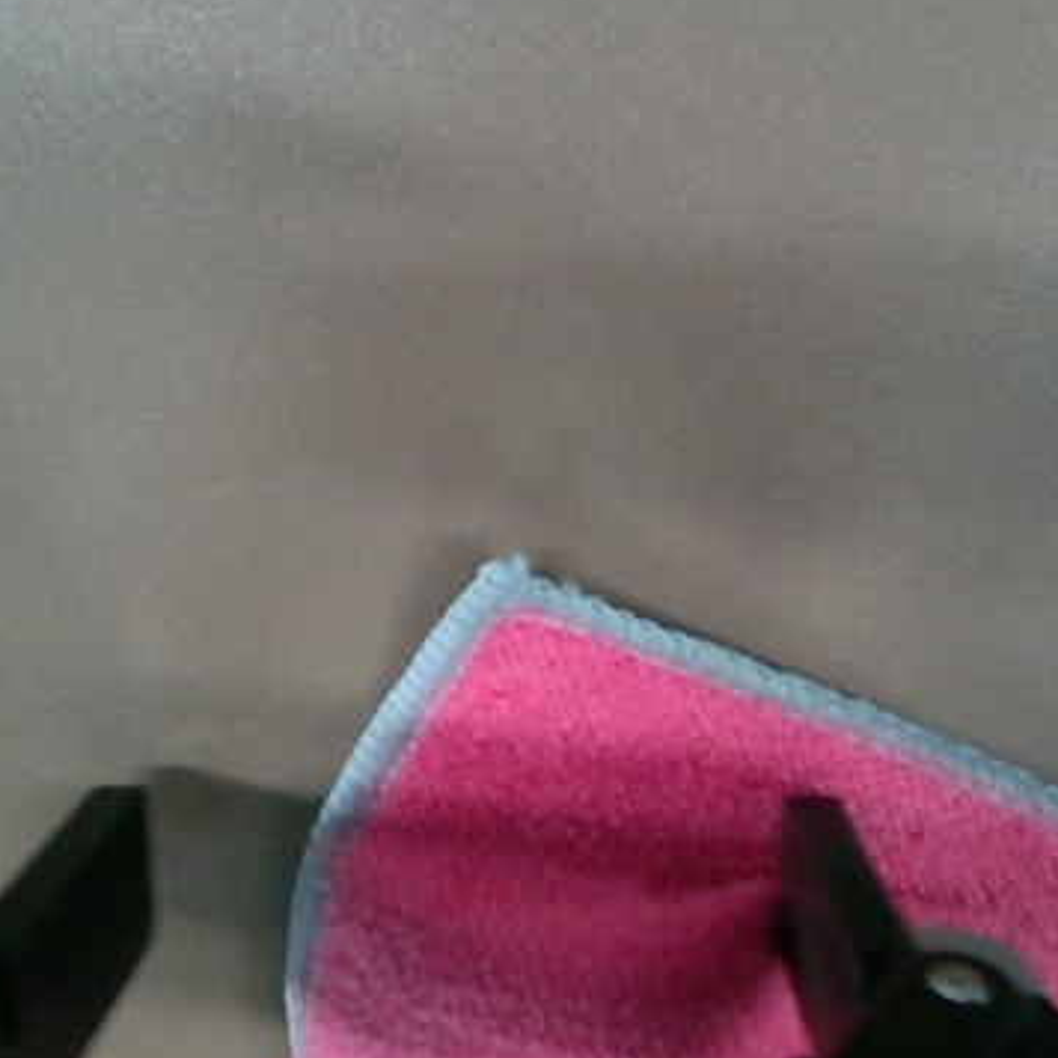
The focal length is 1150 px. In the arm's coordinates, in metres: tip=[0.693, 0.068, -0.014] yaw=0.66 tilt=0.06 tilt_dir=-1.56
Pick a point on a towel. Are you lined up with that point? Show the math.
Towel: at (539, 878)
Where the gripper would land: (475, 827)
Gap right in the image: about 0.009 m
Gap up in the image: about 0.002 m
Image right, in the arm's axes = (cos(yaw), sin(yaw)) = (cos(0.66), sin(0.66)) = (0.790, 0.613)
Image up, in the arm's axes = (-sin(yaw), cos(yaw)) = (-0.613, 0.790)
Move = gap right * image right + gap up * image up = 0.009 * (0.790, 0.613) + 0.002 * (-0.613, 0.790) = (0.006, 0.007) m
New position = tip + move = (0.693, 0.068) + (0.006, 0.007) = (0.699, 0.075) m
Length of the move = sqrt(0.006^2 + 0.007^2) = 0.009 m
Lined up (within 0.02 m)? 0.009 < 0.02, so yes
